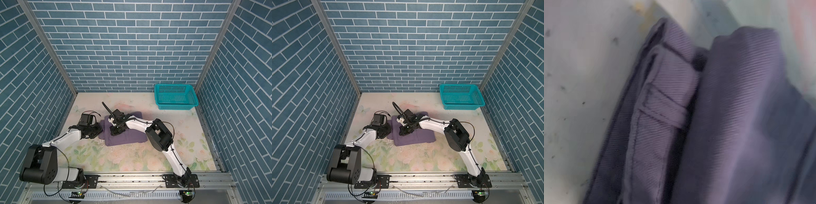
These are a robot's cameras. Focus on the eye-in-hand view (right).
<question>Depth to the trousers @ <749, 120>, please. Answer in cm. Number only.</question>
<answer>10.8</answer>
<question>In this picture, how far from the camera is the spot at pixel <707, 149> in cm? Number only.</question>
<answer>10.2</answer>
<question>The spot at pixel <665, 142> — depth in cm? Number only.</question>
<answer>10.2</answer>
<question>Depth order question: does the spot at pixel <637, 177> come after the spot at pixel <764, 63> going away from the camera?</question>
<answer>no</answer>
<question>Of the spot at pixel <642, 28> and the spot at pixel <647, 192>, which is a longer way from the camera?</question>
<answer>spot at pixel <642, 28></answer>
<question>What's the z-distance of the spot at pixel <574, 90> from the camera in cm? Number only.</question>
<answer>9.8</answer>
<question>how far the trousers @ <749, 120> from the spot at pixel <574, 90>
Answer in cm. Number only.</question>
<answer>10.5</answer>
